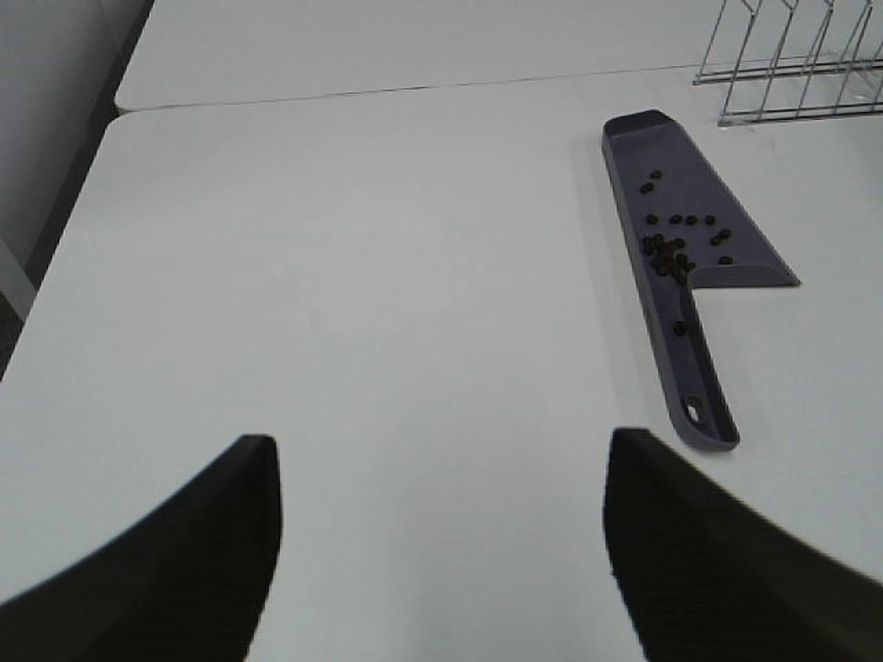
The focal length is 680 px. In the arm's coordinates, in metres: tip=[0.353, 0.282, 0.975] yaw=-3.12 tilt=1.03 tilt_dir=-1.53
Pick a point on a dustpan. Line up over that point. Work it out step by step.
Dustpan: pixel (690, 264)
Spot straight below the gripper: below the picture
Offset right in the picture ≈ 0.180 m
Offset up in the picture ≈ 0.275 m
Picture right, in the arm's axes = (cos(yaw), sin(yaw)) = (cos(-3.12), sin(-3.12)) = (-1.000, -0.022)
Picture up, in the arm's axes = (-sin(yaw), cos(yaw)) = (0.022, -1.000)
Move = offset right · picture right + offset up · picture up = 0.180 · (-1.000, -0.022) + 0.275 · (0.022, -1.000) = (-0.174, -0.279) m
New position = tip + move = (0.353, 0.282) + (-0.174, -0.279) = (0.179, 0.003) m
Distance to move = √((-0.174)² + (-0.279)²) = 0.329 m
Lined up before the move (within 0.02 m)? 0.329 ≥ 0.02, so no
